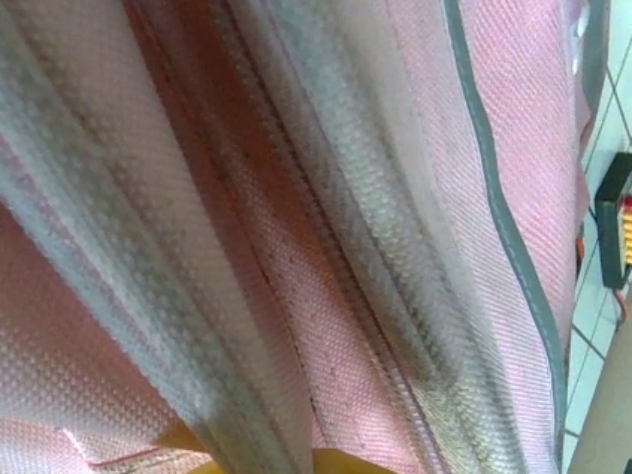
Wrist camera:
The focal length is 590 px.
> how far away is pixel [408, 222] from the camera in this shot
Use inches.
It's roughly 3.3 inches from the lens.
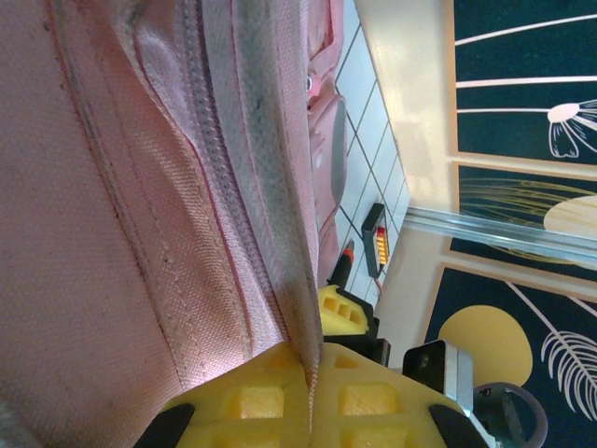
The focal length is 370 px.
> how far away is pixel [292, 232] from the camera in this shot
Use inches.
It's roughly 3.0 inches from the lens.
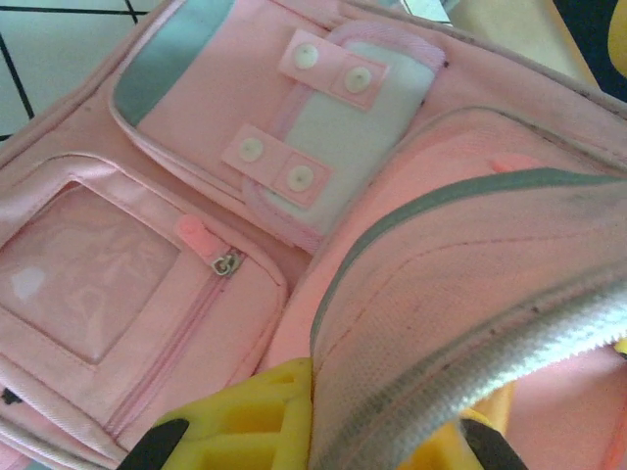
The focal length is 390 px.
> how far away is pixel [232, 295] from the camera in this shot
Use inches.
It's roughly 7.8 inches from the lens.
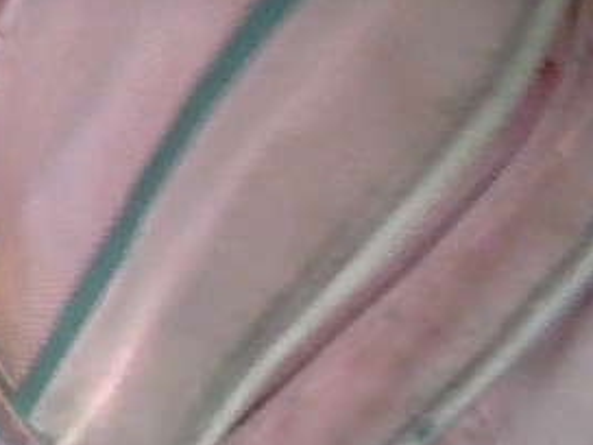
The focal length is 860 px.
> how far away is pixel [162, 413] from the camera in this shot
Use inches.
It's roughly 8.8 inches from the lens.
